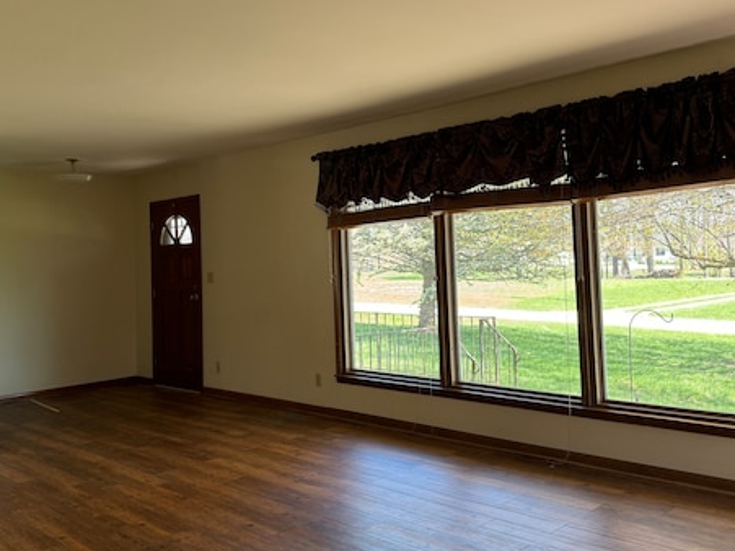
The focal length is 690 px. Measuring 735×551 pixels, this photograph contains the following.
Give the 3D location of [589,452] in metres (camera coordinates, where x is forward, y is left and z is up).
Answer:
(4.42, -1.38, -1.10)

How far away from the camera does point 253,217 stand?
6.63m

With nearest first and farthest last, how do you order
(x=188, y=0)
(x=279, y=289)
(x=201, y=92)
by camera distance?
(x=188, y=0), (x=201, y=92), (x=279, y=289)

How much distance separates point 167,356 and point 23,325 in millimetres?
1541

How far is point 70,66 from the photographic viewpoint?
365 centimetres

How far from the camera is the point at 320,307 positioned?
6031 millimetres

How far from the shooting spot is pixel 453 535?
342cm

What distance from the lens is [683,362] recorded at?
4131mm

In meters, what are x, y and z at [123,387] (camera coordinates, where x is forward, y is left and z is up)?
(7.94, 2.81, -1.28)

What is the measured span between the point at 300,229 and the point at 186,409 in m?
2.05

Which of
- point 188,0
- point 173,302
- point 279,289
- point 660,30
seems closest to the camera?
point 188,0

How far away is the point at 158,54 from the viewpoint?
3.51 metres

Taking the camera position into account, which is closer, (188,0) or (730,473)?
(188,0)

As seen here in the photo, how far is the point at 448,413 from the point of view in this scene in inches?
203

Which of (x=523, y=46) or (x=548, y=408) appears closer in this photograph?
(x=523, y=46)

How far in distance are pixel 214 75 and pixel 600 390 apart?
3045mm

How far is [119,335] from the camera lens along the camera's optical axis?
8169 millimetres

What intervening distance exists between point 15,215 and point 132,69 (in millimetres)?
4314

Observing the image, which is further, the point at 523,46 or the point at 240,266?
the point at 240,266

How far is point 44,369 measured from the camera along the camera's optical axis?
7.49m

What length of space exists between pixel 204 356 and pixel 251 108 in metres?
3.35

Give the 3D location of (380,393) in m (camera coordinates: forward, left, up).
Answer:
(5.60, -0.10, -0.94)

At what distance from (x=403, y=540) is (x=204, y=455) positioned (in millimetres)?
2045
